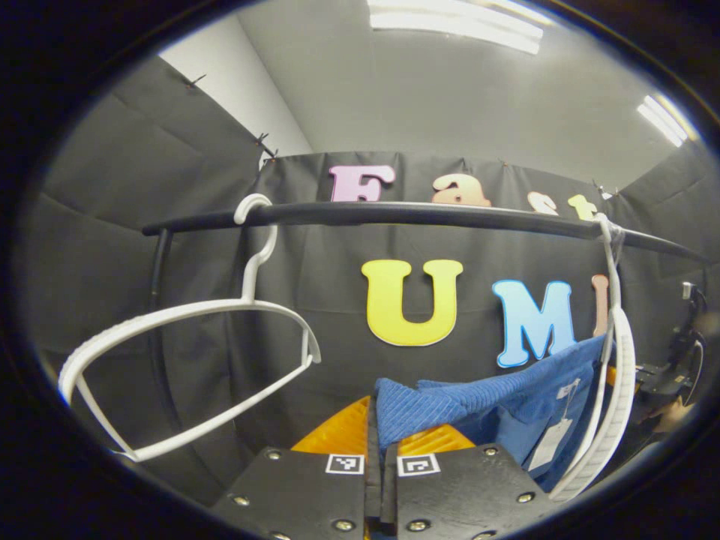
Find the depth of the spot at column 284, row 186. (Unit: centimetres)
98.3 centimetres
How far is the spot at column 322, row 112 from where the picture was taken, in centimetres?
188.7 centimetres
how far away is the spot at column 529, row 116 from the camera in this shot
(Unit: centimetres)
129.2 centimetres
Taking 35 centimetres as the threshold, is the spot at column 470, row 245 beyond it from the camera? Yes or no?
yes
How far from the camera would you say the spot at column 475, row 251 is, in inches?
30.5 inches
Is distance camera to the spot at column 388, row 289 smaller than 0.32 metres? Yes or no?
no
